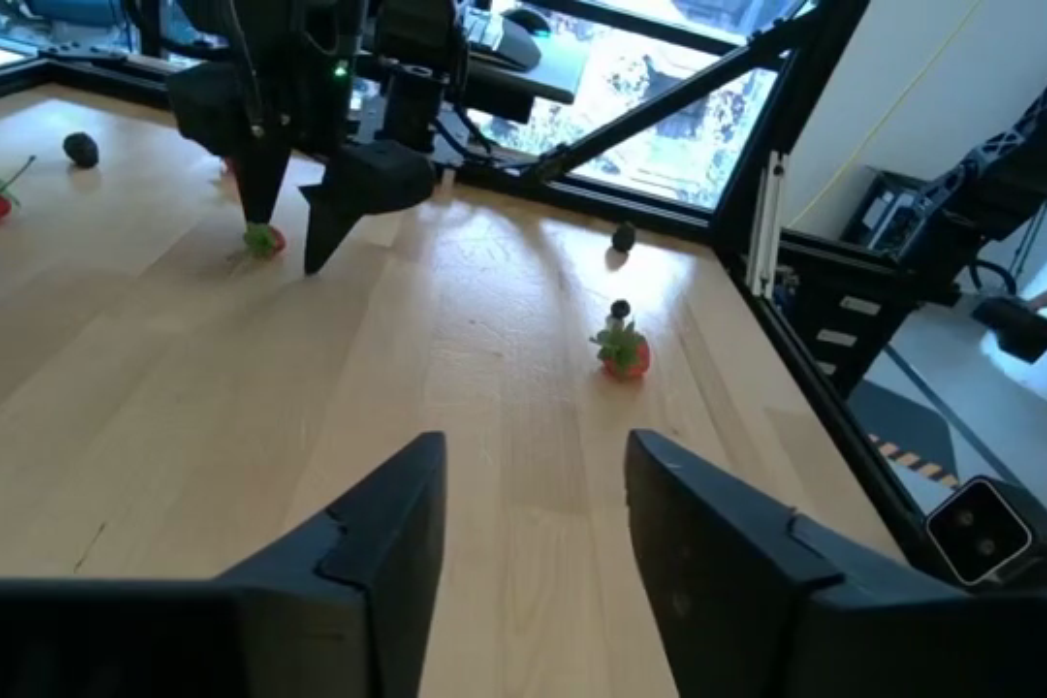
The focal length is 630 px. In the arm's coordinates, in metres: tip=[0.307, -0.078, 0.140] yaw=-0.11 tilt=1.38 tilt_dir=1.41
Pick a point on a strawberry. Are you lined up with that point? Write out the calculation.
Strawberry: pixel (262, 237)
Going straight down, the gripper lands: below the picture
Offset right in the picture ≈ -0.130 m
Offset up in the picture ≈ 0.349 m
Picture right, in the arm's axes = (cos(yaw), sin(yaw)) = (cos(-0.11), sin(-0.11)) = (0.994, -0.110)
Picture up, in the arm's axes = (-sin(yaw), cos(yaw)) = (0.110, 0.994)
Move = offset right × picture right + offset up × picture up = -0.130 × (0.994, -0.110) + 0.349 × (0.110, 0.994) = (-0.091, 0.361) m
Goal = tip + move = (0.307, -0.078) + (-0.091, 0.361) = (0.216, 0.283) m
Distance to move = √((-0.091)² + 0.361²) = 0.372 m
Lined up (within 0.02 m)? 0.372 ≥ 0.02, so no
